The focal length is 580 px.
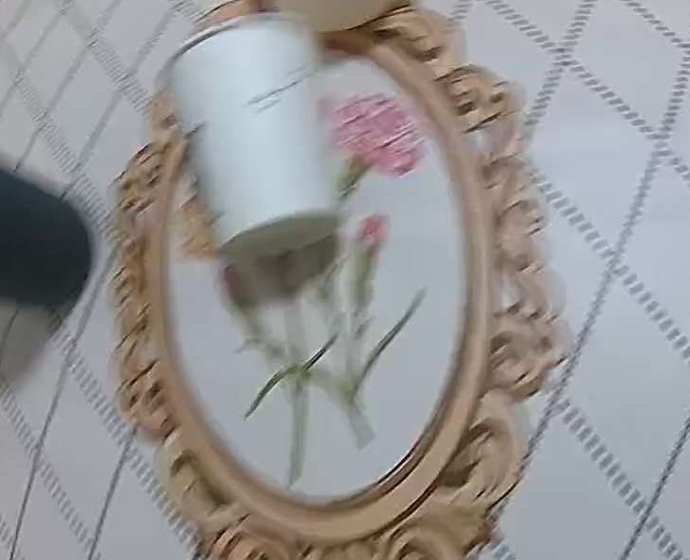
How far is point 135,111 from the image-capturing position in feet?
0.998

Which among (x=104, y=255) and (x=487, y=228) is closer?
(x=487, y=228)

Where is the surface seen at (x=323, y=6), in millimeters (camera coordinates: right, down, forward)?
(-11, -127, 246)

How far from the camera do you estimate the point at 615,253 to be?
0.723ft

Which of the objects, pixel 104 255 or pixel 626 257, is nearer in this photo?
pixel 626 257

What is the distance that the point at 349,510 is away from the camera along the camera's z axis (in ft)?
0.735

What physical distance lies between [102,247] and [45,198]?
47 millimetres

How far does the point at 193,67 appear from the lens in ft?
0.709

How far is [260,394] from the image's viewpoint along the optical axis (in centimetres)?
24.6

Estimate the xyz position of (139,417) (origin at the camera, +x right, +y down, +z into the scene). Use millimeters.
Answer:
(-100, 62, 260)

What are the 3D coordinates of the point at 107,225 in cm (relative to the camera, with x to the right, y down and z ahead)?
(-12.6, -3.3, 29.1)

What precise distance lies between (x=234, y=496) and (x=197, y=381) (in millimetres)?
55

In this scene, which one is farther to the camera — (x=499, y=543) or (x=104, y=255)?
(x=104, y=255)

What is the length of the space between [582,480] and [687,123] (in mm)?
167

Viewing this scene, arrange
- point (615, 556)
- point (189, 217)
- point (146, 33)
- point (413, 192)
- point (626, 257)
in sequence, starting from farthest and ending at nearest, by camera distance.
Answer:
point (146, 33)
point (189, 217)
point (413, 192)
point (626, 257)
point (615, 556)

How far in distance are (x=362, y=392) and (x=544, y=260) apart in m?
0.092

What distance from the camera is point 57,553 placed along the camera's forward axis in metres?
0.258

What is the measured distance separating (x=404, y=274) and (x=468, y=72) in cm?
10.3

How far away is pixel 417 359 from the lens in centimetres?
23.1

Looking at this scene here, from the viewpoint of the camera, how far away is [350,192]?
256 millimetres

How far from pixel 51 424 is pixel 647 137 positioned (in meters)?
0.324

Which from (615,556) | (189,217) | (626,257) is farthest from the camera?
(189,217)

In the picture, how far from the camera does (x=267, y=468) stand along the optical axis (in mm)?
237
